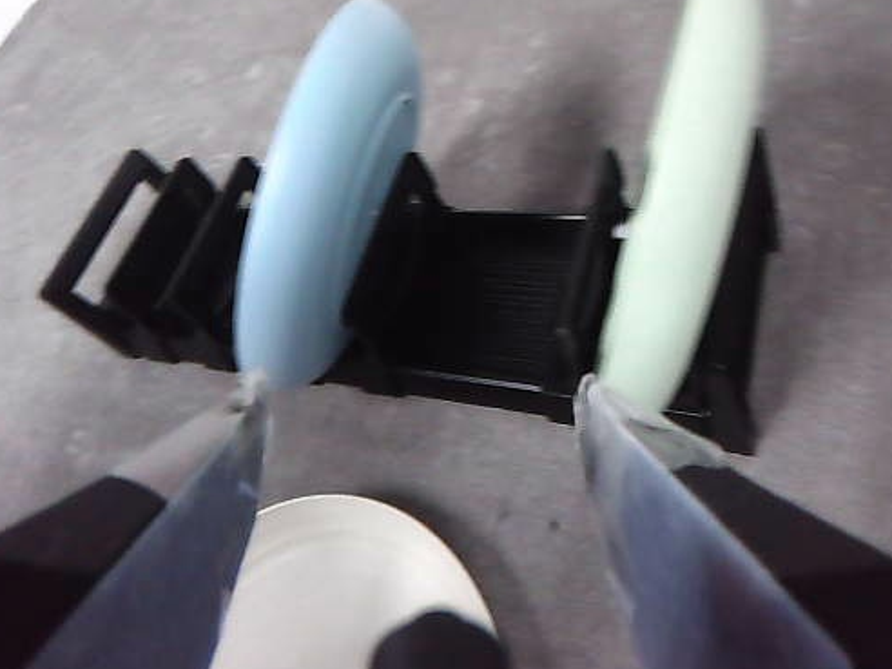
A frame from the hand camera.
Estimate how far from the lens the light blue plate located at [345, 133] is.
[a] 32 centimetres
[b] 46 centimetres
a
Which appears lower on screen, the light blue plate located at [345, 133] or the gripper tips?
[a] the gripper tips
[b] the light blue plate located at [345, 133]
a
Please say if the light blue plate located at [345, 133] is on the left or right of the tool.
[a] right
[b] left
b
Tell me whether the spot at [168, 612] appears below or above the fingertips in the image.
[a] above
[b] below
b
